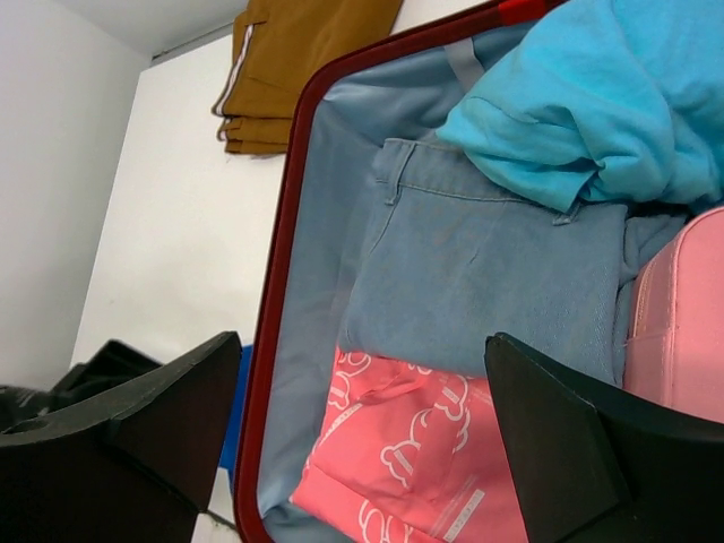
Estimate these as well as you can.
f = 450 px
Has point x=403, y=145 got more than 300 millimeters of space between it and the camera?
yes

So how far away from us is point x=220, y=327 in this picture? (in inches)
about 23.4 inches

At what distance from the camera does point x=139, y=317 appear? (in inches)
about 28.1 inches

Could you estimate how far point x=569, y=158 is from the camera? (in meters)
about 0.259 meters

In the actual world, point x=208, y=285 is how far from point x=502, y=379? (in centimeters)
about 56.5 centimeters

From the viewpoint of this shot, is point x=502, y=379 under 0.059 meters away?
no

